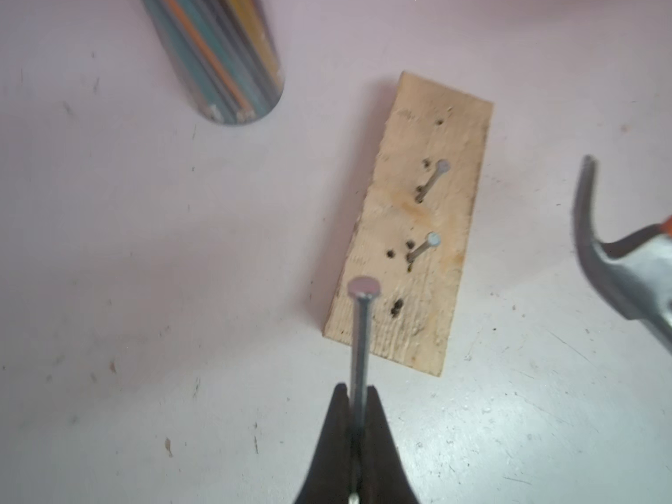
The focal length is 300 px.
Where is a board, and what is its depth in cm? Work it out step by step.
Position in the image: (439, 121)
Endpoints: (380, 356), (461, 92)
Apparent span = √((461 - 380)² + (356 - 92)²) = 276 px
Real span ≈ 19.9 cm
Depth = focal length × real span / apparent span = 300 × 19.9 / 276 = 21.6 cm
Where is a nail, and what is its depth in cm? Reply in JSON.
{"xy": [442, 165], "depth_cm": 19.8}
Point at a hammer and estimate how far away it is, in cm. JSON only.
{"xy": [639, 270], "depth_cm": 14.6}
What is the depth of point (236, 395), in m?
0.207
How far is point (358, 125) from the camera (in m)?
0.268
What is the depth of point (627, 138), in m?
0.294
